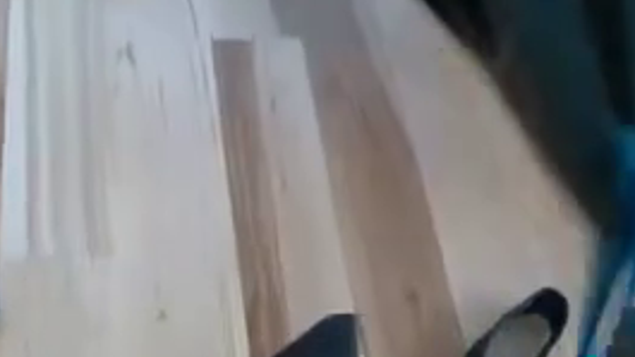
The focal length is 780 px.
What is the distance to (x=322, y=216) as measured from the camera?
33.9 centimetres

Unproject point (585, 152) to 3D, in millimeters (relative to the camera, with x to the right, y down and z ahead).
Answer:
(45, -4, 126)

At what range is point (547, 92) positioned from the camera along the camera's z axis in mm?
127

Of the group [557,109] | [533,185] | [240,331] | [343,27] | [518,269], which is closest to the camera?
[557,109]

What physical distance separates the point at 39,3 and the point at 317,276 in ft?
0.602

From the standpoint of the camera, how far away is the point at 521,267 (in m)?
0.341

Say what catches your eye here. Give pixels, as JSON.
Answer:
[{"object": "thin blue rubber band", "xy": [585, 355]}]

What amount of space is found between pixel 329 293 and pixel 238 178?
0.214ft

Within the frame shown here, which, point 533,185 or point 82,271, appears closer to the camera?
point 82,271

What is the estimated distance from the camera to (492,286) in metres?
0.333

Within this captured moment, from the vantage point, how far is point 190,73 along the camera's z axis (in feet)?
1.218

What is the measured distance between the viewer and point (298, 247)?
1.079 ft

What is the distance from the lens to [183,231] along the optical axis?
1.066ft

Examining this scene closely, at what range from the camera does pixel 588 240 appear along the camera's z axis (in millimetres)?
354

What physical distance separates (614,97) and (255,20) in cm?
28.7

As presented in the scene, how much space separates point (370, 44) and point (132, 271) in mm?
169

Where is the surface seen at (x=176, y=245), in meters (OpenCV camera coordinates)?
(-0.055, 0.027, 0.320)

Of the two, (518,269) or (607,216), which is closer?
(607,216)
